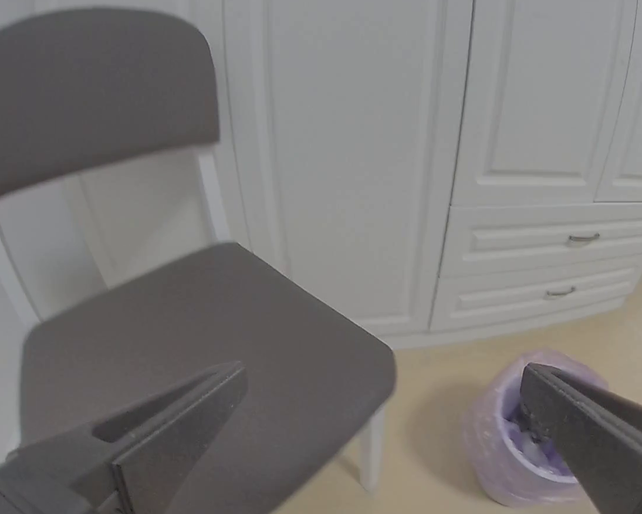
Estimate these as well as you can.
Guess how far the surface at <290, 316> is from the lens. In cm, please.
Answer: 36cm
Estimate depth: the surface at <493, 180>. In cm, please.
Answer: 52cm
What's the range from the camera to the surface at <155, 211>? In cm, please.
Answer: 57cm
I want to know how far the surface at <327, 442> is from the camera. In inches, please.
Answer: 10in
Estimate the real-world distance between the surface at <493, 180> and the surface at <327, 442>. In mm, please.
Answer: 534mm
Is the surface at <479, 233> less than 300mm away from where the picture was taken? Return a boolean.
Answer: False
